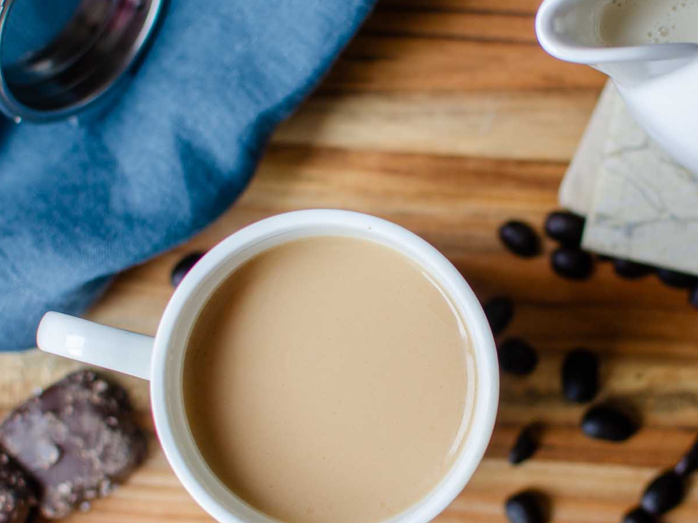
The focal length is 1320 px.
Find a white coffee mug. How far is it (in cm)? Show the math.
Pixel: (175, 341)
Opposite edges: (36, 337), (495, 412)
Size in the image = sqrt((495 - 36)^2 + (412 - 337)^2) = 465 px
Actual size ≈ 11.2 cm
Distance = focal length * actual size / size in the image = 1320 * 11.2 / 465 = 31.8 cm
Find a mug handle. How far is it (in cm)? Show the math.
Pixel: (96, 345)
Opposite edges: (39, 328), (151, 360)
Size in the image = sqrt((151 - 39)^2 + (360 - 328)^2) = 116 px
Actual size ≈ 2.8 cm
Distance = focal length * actual size / size in the image = 1320 * 2.8 / 116 = 31.9 cm
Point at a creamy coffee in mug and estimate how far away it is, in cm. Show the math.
Pixel: (329, 383)
Opposite edges: (275, 246), (386, 519)
Size in the image = sqrt((386 - 275)^2 + (519 - 246)^2) = 295 px
Actual size ≈ 7.4 cm
Distance = focal length * actual size / size in the image = 1320 * 7.4 / 295 = 33.1 cm
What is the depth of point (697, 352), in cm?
39.1
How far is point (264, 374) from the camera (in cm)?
33.4
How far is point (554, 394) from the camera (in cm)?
39.0
